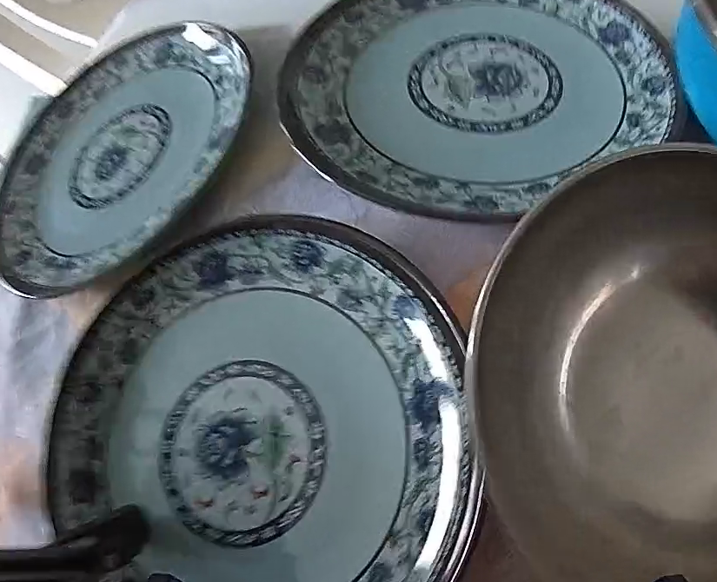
(1) Need depth of pixel (187, 122) from the camera. [inches] Round it. Tell me briefly.
Solution: 11 inches from the camera.
(2) Checking: how far is pixel (101, 353) from my camera right now, in inches? Round it. Tell me briefly.
Solution: Approximately 8 inches.
(3) Compute the norm of the vector from pixel (365, 367) to pixel (523, 177). [inches] Round it. Tell me briefly.
Solution: Roughly 4 inches in a straight line.
(4) Give me the range from the camera to pixel (542, 163). [inches] Round it. Tell me briefly.
Solution: Depth: 8 inches.
(5) Which one is less deep in the scene, pixel (432, 221) or pixel (521, 342)? Answer in a sentence.
Solution: Pixel (521, 342) is closer to the camera.
(6) Tell me the distance from the viewpoint to pixel (365, 367). [inches] Round it. Tell me briefly.
Solution: About 7 inches.
